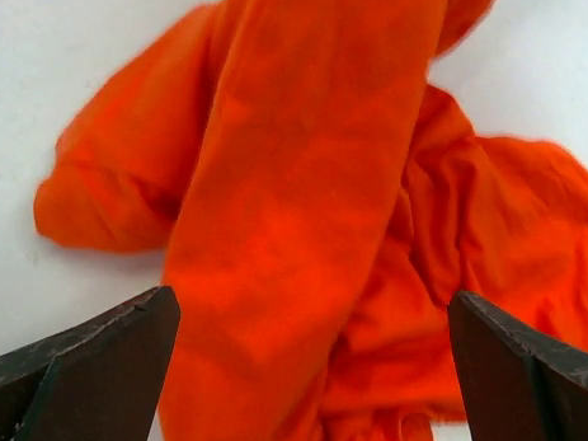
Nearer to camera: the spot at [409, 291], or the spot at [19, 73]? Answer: The spot at [409, 291]
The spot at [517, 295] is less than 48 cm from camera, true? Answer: Yes
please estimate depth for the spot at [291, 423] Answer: 19.0 cm
